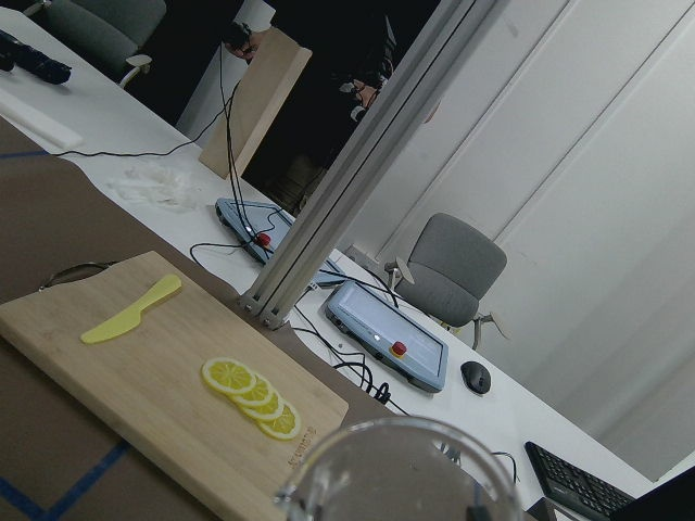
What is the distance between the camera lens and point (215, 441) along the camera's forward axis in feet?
1.551

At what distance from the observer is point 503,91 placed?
2313 mm

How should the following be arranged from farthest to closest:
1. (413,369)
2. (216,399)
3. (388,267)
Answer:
1. (388,267)
2. (413,369)
3. (216,399)

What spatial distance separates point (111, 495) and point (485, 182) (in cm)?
229.4

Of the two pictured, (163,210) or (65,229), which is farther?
(163,210)

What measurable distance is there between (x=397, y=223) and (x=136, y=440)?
2233mm

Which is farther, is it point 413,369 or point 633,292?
point 633,292

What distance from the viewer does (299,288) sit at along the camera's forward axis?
26.32 inches

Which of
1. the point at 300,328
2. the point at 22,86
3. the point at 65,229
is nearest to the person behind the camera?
the point at 65,229

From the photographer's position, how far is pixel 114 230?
679 millimetres

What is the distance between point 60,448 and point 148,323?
167mm

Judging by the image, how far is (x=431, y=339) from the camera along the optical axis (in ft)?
3.937

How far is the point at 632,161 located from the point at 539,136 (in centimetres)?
42.9

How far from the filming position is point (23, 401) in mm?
414

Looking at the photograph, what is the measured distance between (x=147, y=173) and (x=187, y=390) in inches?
27.21

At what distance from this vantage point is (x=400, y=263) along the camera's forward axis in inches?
80.15

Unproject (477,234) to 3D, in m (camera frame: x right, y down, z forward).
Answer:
(0.552, -0.103, 2.158)

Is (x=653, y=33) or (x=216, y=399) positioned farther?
(x=653, y=33)

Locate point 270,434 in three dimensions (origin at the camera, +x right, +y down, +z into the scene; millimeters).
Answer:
(-80, 181, 517)

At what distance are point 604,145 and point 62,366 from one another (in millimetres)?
2408

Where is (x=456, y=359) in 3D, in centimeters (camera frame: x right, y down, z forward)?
(27.3, 25.6, 127.4)

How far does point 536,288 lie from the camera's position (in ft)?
8.329

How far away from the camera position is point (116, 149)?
43.79 inches
